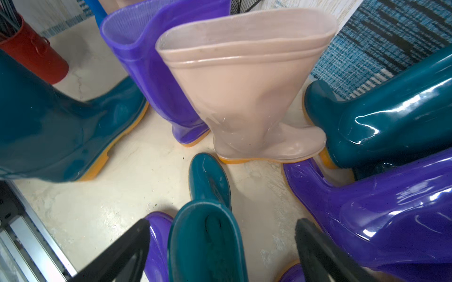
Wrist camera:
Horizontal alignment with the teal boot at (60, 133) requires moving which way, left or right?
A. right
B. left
B

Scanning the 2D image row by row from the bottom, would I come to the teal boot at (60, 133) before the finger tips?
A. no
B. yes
A

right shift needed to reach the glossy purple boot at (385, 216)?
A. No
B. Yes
B

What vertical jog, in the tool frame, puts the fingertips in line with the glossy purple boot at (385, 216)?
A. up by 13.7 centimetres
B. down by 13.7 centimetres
B

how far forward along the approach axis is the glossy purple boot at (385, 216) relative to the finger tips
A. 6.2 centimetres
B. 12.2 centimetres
B

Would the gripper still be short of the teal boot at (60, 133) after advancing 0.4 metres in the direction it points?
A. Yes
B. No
B

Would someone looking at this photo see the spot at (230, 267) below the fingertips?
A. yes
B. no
A

